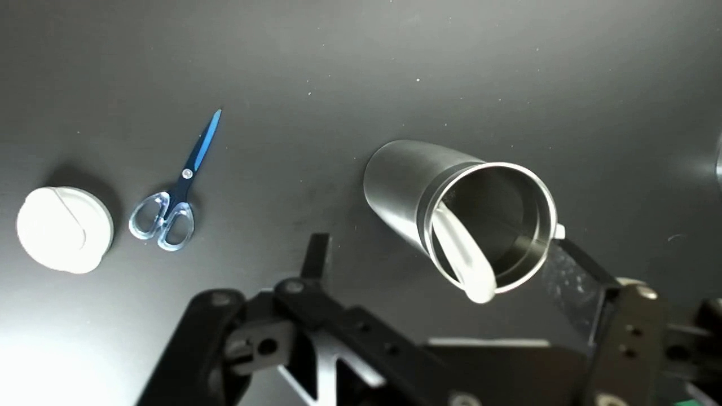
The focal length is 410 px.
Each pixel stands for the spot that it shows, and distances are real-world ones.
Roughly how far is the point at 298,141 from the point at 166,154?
0.14 m

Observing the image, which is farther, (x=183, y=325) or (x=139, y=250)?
(x=139, y=250)

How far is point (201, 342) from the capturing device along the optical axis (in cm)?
9.2

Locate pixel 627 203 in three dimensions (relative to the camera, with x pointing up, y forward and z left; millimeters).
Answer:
(2, 533, -340)

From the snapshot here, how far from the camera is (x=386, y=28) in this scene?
44.9 cm

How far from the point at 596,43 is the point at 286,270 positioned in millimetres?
451

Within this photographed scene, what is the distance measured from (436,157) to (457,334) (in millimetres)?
294

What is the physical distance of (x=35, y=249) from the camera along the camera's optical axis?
1.410 feet

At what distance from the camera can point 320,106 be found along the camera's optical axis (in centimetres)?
45.5

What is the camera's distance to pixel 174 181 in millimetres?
450

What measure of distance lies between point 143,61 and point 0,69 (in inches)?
5.25

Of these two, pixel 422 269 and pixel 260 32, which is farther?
pixel 422 269

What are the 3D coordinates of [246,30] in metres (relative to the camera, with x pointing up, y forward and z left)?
(0.181, 0.430, 0.121)

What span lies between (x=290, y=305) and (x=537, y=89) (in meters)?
0.47

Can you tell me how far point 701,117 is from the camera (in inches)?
20.60

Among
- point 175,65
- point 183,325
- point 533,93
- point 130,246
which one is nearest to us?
point 183,325

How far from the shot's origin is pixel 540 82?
0.48 m

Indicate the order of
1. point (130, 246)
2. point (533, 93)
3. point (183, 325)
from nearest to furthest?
point (183, 325), point (130, 246), point (533, 93)

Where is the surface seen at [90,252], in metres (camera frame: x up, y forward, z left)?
(-0.051, 0.438, 0.288)

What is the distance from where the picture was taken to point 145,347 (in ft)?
1.58

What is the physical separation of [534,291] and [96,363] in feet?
1.77

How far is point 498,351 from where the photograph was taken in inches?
3.73

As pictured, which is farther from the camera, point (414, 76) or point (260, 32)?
point (414, 76)
